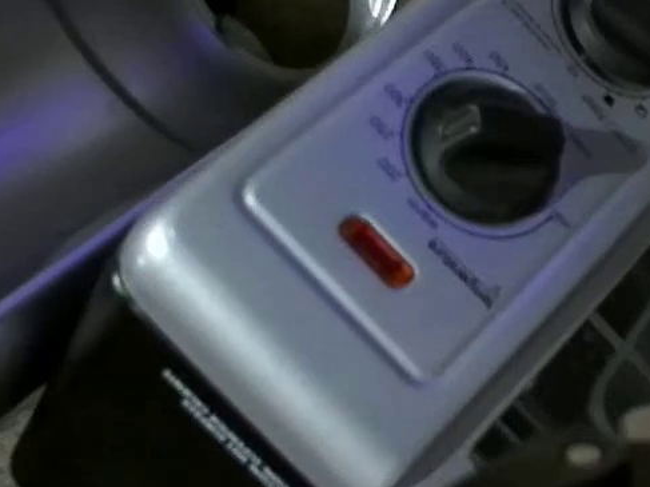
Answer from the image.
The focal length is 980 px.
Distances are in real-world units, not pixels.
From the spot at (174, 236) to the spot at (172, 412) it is 0.053m.
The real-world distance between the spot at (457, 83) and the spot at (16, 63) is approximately 0.201m.
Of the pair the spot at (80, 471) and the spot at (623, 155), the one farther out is the spot at (80, 471).
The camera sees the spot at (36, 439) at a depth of 0.341m.
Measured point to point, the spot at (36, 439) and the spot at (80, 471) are 0.024m apart.
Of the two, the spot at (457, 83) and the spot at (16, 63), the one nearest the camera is the spot at (457, 83).
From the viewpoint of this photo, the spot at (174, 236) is 0.220m away.
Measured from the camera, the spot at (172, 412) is 0.250m away.
